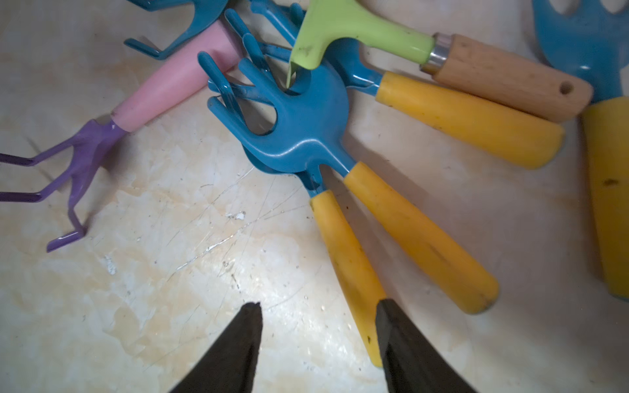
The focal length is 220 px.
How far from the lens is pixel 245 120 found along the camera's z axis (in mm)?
171

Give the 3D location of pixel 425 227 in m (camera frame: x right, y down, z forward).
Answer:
(0.064, 0.018, 0.128)

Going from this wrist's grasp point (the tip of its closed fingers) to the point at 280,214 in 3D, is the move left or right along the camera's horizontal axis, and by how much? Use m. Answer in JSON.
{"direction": "left", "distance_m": 0.027}

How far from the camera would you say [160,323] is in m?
0.173

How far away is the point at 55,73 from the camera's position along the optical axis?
0.199 m

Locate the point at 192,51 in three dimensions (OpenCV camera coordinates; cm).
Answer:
(-8.7, -9.4, 15.4)

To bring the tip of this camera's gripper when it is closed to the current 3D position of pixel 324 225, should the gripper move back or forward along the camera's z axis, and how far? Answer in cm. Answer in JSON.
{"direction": "forward", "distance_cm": 4.6}

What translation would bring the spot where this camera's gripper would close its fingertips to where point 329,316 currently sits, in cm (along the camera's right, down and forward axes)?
(0.9, 3.0, 6.0)

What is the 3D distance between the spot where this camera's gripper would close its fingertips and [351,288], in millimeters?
45

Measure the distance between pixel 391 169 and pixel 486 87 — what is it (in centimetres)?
6.8

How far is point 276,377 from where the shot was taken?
0.159 meters

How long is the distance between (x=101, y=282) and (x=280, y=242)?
0.514ft

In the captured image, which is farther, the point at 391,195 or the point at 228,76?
the point at 228,76

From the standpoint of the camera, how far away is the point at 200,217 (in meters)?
0.172

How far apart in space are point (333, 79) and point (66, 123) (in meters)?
0.238

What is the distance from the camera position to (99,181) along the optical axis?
18.7cm

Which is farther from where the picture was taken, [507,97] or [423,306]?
[423,306]

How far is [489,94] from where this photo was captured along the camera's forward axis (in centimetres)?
13.0

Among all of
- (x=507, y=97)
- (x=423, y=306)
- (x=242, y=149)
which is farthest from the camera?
(x=242, y=149)

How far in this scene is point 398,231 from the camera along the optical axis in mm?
131

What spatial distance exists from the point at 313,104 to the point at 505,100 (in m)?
0.113

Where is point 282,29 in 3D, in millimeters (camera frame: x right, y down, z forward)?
(-23, -104, 150)

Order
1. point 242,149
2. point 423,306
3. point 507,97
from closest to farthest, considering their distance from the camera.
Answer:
point 507,97 < point 423,306 < point 242,149

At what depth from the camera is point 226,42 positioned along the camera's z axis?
0.153 m

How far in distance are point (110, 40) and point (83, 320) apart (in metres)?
0.224

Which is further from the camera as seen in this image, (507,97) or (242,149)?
(242,149)

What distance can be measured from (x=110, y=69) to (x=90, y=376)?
24.0 centimetres
